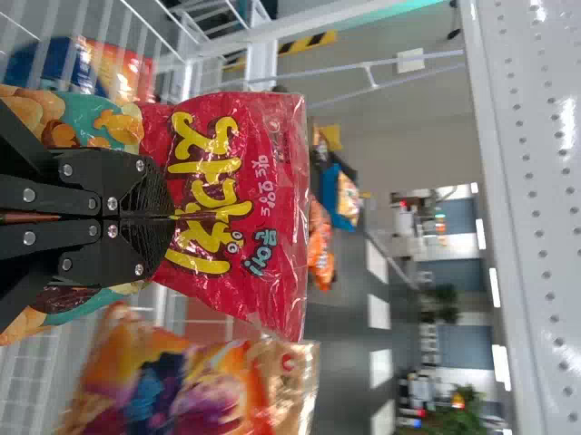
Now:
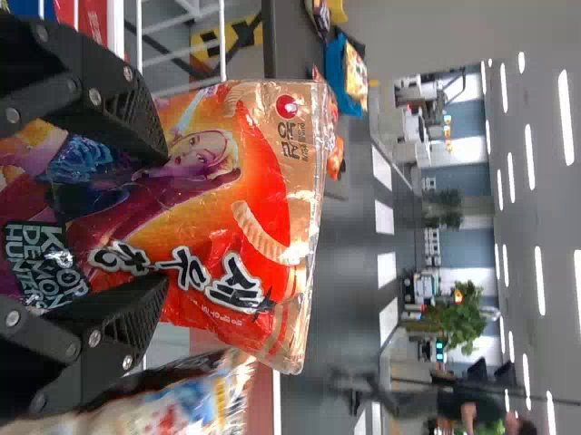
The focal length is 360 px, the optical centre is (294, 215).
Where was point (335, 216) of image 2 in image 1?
[328, 307]
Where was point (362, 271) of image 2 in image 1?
[355, 369]
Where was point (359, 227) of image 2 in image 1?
[352, 322]
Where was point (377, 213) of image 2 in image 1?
[371, 307]
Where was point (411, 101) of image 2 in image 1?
[405, 198]
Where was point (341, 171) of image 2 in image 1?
[333, 282]
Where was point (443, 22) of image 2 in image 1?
[424, 154]
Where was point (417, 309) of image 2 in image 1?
[413, 414]
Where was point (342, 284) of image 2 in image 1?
[334, 383]
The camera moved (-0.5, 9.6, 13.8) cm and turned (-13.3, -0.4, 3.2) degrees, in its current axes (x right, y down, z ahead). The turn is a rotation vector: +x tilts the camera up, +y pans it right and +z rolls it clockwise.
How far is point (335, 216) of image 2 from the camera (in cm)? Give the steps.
Match in image 1: (328, 307)
Lens distortion: small
With the camera's turn undone = (328, 307) rotated by (13.3, 0.4, -3.2) degrees = (332, 220)
Parallax in y = 220 - 216 = 4 px, too small to triangulate
Depth ~ 399.7 cm
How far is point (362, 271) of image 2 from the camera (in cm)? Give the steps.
Match in image 1: (355, 369)
Lens distortion: small
With the camera's turn undone = (355, 369) rotated by (13.3, 0.4, -3.2) degrees = (359, 274)
Parallax in x = 359 - 362 = -3 px, too small to triangulate
Depth ~ 491.1 cm
